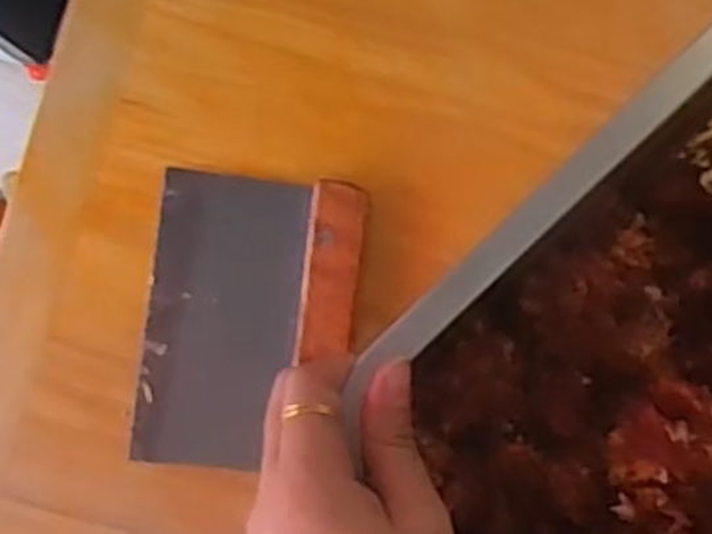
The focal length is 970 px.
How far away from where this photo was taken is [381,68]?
508 millimetres

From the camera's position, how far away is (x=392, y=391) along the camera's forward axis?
33.5 cm

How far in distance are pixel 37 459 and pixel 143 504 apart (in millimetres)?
60

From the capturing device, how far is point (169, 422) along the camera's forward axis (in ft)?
1.697

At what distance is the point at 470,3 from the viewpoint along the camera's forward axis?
505 mm

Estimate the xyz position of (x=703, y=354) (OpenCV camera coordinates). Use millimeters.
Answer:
(151, 38, 416)

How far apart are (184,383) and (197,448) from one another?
3.5cm

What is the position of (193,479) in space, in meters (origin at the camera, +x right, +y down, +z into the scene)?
(-0.087, 0.113, 0.521)

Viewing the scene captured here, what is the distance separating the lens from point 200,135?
20.27 inches

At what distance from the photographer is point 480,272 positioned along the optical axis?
0.352 m

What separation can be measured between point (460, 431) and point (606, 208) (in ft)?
0.412

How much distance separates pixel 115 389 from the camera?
51.3 centimetres

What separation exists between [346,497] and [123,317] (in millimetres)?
237

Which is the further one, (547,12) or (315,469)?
(547,12)

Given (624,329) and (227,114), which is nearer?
(624,329)

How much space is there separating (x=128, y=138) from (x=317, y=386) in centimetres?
23.8

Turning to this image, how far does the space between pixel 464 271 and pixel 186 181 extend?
0.703ft

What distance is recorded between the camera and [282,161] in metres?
0.509

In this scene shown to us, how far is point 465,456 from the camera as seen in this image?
1.295 ft

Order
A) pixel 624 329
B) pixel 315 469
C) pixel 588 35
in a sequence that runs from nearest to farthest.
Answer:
pixel 315 469, pixel 624 329, pixel 588 35

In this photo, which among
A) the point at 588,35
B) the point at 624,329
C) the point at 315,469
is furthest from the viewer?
the point at 588,35

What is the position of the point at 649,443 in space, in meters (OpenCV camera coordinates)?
(0.113, 0.068, 0.370)
